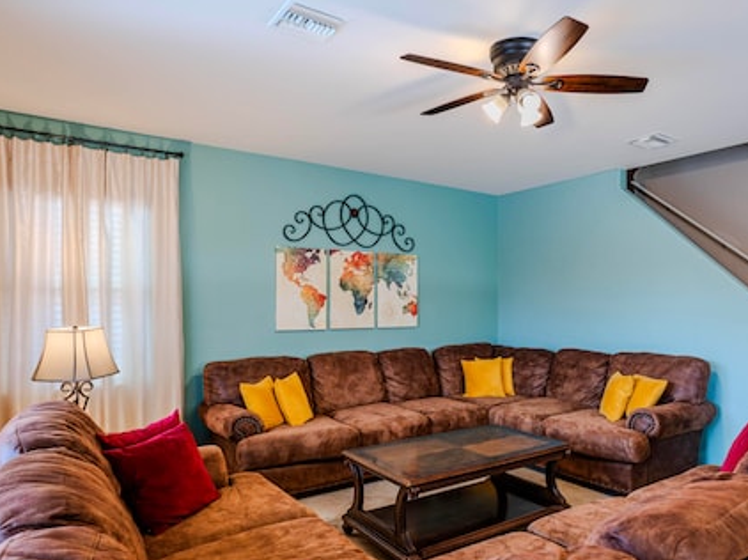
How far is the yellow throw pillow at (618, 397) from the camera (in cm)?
420.1
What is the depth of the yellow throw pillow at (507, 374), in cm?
523.0
